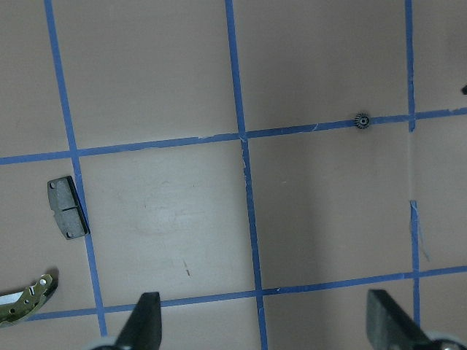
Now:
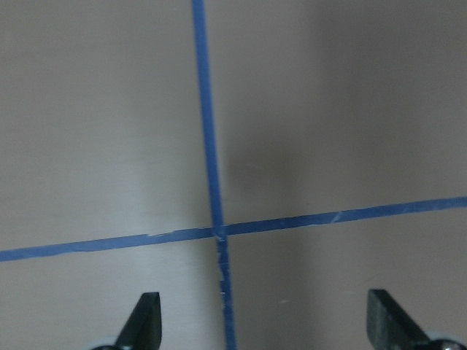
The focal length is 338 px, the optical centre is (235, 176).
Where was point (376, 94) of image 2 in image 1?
[340, 50]
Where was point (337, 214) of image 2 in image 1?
[315, 126]
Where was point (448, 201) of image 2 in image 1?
[384, 118]
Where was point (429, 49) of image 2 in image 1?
[371, 23]
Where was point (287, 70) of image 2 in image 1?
[286, 34]
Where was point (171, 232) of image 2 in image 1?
[213, 136]
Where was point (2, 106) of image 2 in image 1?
[110, 53]
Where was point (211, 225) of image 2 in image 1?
[237, 131]
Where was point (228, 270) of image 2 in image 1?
[248, 161]
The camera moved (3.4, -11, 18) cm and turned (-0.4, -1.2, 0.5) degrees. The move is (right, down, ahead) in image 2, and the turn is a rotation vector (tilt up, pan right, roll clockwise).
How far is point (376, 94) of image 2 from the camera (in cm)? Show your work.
Same point in image 1: (340, 50)
Lens distortion: small
Without the rotation = (340, 50) rotated by (0.4, 1.2, -0.5) degrees = (347, 45)
Shift in y = 45 − 94 = -49 px
Pixels from centre = 45 − 176 = -131 px
Depth = (focal length × move down − pixels from centre × move ahead) ÷ shift = (338 × (-11) − (-131) × 18) ÷ (-49) = (-3718 − (-2358)) ÷ (-49) = -1360 ÷ (-49) = 27.8 cm
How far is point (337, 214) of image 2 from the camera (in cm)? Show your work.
Same point in image 1: (315, 126)
Lens distortion: small
Without the rotation = (315, 126) rotated by (0.4, 1.2, -0.5) degrees = (322, 123)
Shift in y = 123 − 214 = -91 px
Pixels from centre = 123 − 176 = -53 px
Depth = (focal length × move down − pixels from centre × move ahead) ÷ shift = (338 × (-11) − (-53) × 18) ÷ (-91) = (-3718 − (-954)) ÷ (-91) = -2764 ÷ (-91) = 30.4 cm
